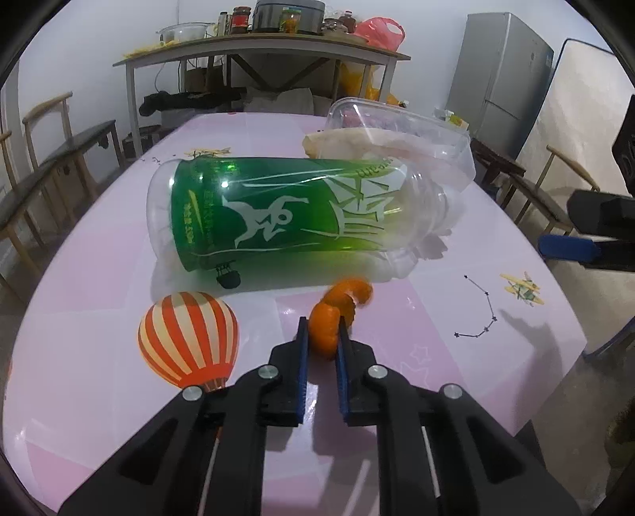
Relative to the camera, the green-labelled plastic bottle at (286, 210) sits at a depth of 11.9 centimeters.
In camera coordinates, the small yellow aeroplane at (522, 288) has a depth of 18.7 centimeters.
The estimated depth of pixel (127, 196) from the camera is 20.4 centimeters.
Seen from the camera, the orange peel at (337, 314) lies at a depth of 10.2 centimeters.
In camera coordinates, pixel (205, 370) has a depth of 10.7 centimeters.
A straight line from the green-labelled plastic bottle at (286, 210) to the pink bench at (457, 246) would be 18.0 centimeters long.
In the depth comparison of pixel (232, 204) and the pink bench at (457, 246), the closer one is pixel (232, 204).
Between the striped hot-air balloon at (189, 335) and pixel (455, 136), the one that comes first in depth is the striped hot-air balloon at (189, 335).
